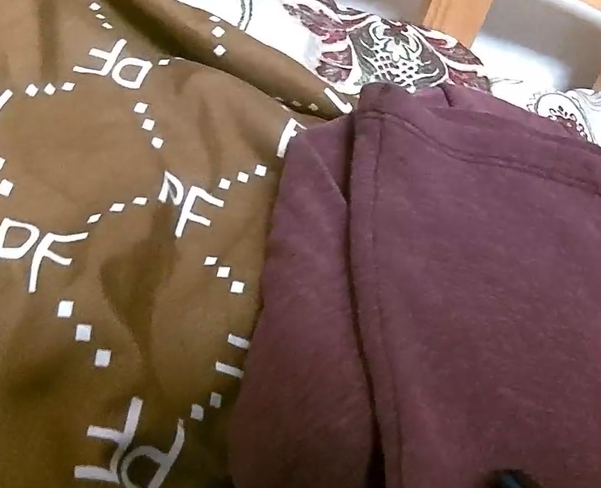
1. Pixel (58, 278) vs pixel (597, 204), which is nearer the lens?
Between pixel (58, 278) and pixel (597, 204), the one more in the foreground is pixel (58, 278).
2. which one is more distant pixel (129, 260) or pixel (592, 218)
Ranking pixel (129, 260) and pixel (592, 218) by depth, the farther comes out as pixel (592, 218).
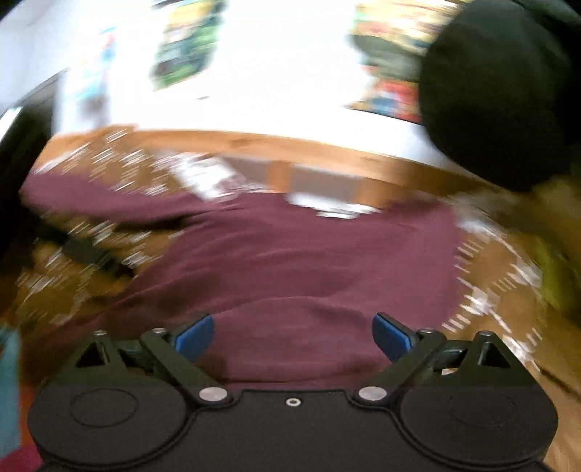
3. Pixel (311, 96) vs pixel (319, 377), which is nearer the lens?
Between pixel (311, 96) and pixel (319, 377), the one more in the foreground is pixel (319, 377).
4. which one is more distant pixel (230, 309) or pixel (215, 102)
Ranking pixel (230, 309) and pixel (215, 102) by depth, the farther comes out as pixel (215, 102).
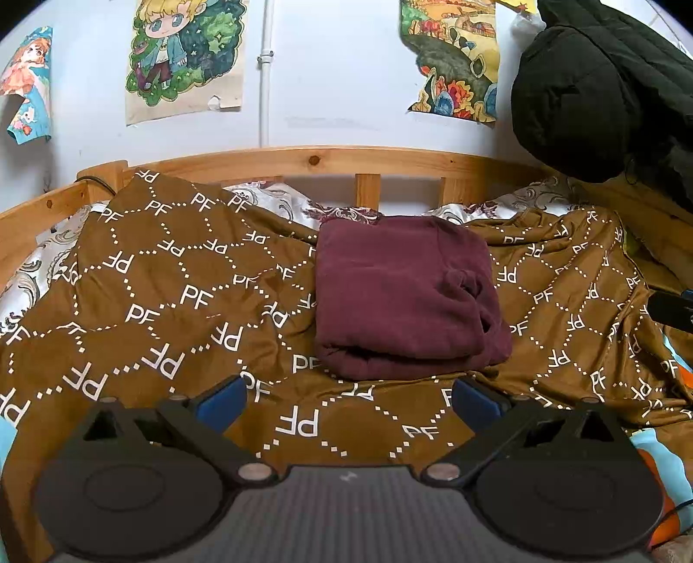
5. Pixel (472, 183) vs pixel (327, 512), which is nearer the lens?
Between pixel (472, 183) and pixel (327, 512), the one more in the foreground is pixel (327, 512).
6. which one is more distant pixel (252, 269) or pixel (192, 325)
Ranking pixel (252, 269) and pixel (192, 325) by depth, the farther comes out as pixel (252, 269).
